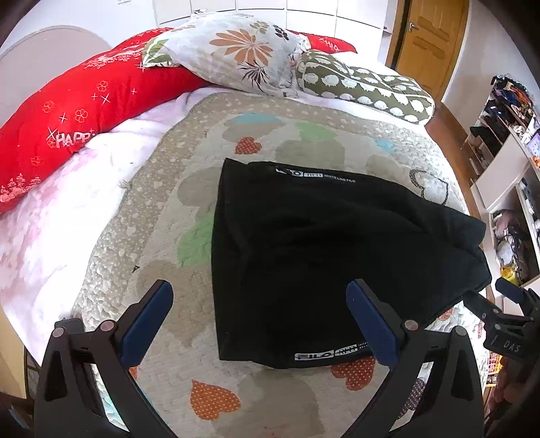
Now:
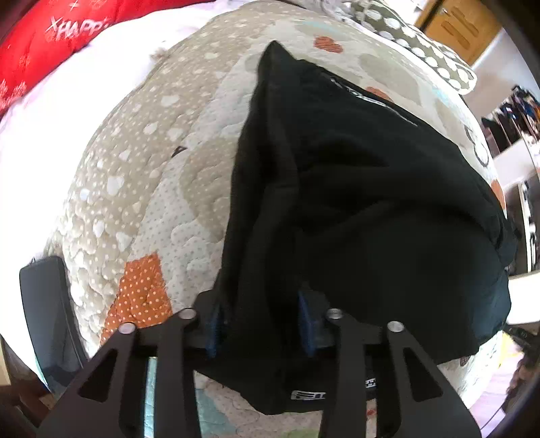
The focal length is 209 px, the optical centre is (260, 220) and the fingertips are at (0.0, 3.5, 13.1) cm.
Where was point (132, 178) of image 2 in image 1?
[114, 283]
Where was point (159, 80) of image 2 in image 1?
[126, 211]
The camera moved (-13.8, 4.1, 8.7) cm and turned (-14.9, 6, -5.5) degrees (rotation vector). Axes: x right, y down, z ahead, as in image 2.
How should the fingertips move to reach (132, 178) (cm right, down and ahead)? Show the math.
In image 1: (114, 283)
Lens distortion: too large to triangulate
Estimated depth ~ 13.8 cm
Right of the camera ~ -9.9 cm
Down from the camera ~ -3.3 cm
Offset = (right, down, depth) - fingertips = (-9.9, -3.3, 13.8) - (0.0, 3.5, 13.1) = (-9.9, -6.8, 0.7) cm
If I closed now, would that point be between the fingertips? no
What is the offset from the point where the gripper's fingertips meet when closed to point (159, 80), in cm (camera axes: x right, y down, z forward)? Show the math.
In image 1: (126, 211)
Lens distortion: too large to triangulate
Estimated depth ~ 16.7 cm
Right of the camera ~ -10.8 cm
Down from the camera ~ -15.1 cm
Offset = (right, down, depth) - fingertips = (-10.8, -15.1, 16.7) - (0.0, 3.5, 13.1) = (-10.8, -18.6, 3.6) cm
If I closed now, would that point be between the fingertips? no
